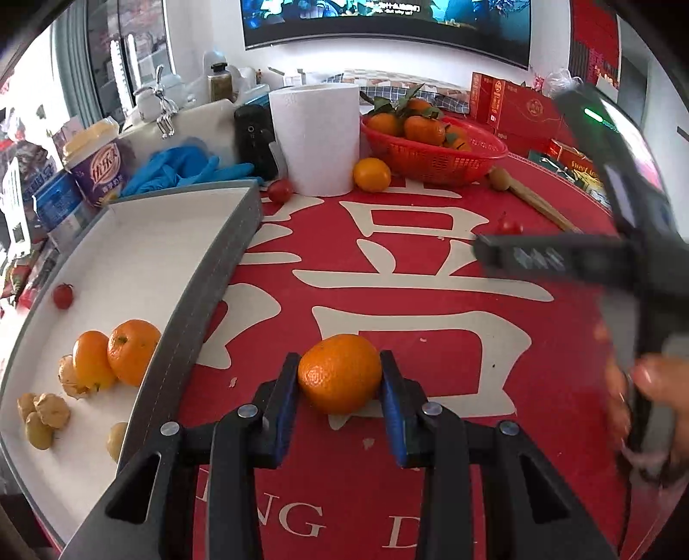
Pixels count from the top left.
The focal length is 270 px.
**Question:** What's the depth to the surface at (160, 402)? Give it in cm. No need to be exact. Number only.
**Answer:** 9

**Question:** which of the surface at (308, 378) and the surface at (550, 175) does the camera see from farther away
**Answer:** surface at (550, 175)

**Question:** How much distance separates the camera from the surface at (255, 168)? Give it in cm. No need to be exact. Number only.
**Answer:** 24

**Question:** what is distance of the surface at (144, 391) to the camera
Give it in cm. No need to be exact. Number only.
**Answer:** 8

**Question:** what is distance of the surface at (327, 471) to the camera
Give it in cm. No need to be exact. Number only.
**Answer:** 9

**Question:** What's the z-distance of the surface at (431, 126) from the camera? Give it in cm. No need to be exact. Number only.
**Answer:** 20

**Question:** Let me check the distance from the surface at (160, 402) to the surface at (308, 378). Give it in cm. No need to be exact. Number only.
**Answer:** 7

